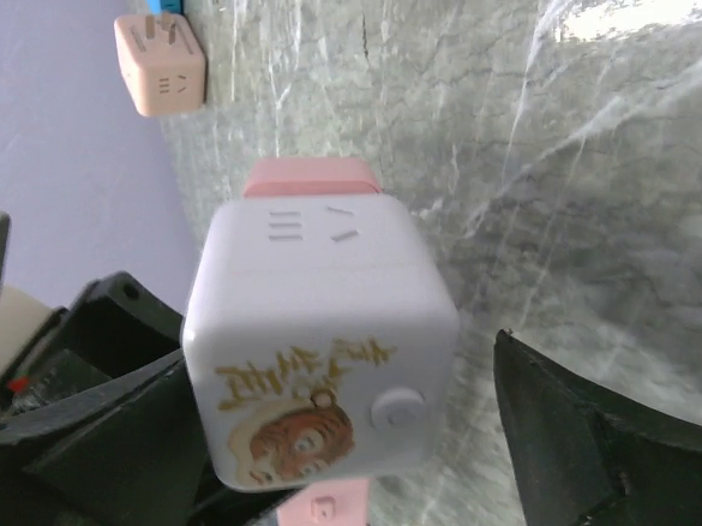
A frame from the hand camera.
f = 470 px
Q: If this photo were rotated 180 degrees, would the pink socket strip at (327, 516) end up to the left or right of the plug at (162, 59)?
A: Left.
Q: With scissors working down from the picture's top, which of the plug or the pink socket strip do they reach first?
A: The plug.
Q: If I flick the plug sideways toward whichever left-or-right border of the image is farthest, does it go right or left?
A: Right.
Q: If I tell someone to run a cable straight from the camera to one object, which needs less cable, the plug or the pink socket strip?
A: The pink socket strip.
